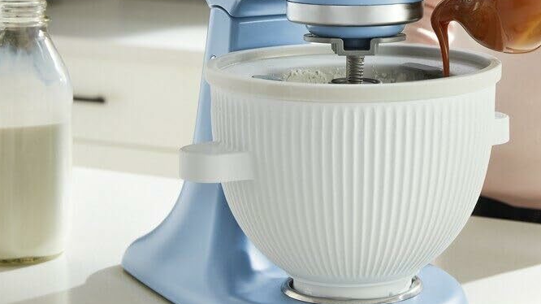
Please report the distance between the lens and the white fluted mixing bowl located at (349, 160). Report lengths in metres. The depth is 1.308 m.
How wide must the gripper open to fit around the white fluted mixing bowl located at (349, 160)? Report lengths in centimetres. Something like 21.3 cm.
